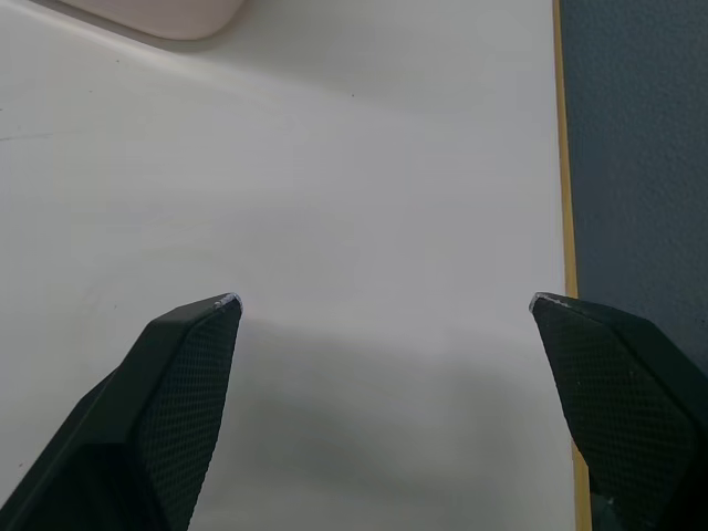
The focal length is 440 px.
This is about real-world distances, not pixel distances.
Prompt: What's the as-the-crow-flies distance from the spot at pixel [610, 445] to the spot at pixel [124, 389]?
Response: ~7.8 cm

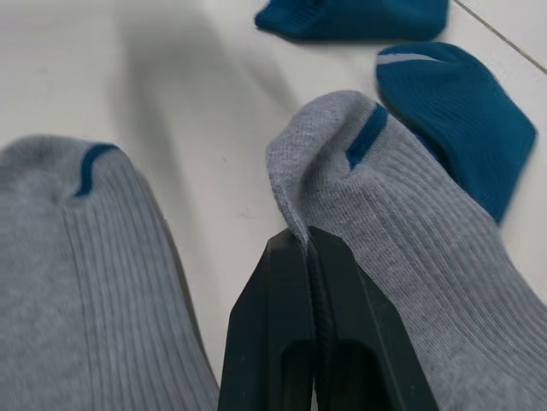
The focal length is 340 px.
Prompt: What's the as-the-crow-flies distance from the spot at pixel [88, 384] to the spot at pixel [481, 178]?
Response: ~15.5 cm

